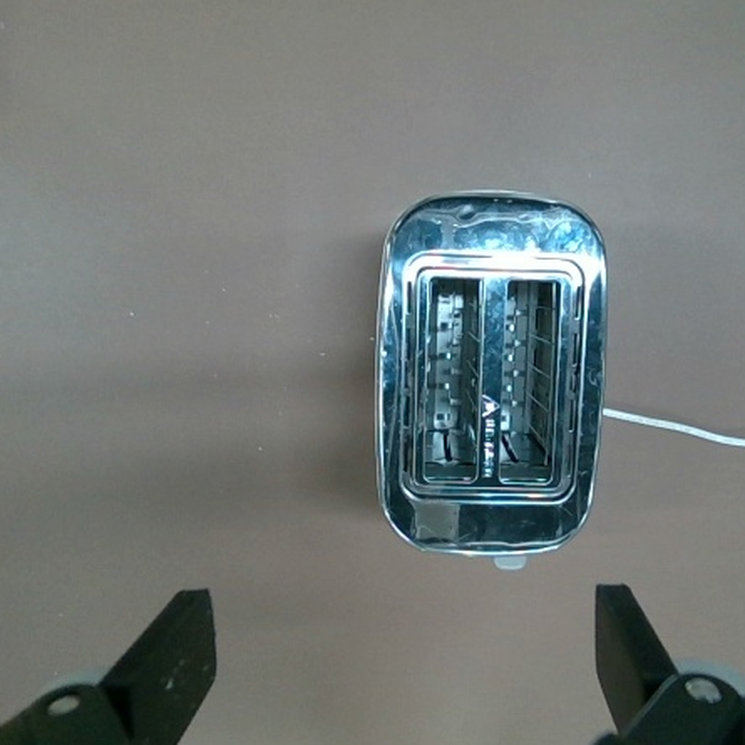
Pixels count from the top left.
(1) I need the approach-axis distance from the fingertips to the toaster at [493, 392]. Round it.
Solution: 0.28m
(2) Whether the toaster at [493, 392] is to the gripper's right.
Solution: yes
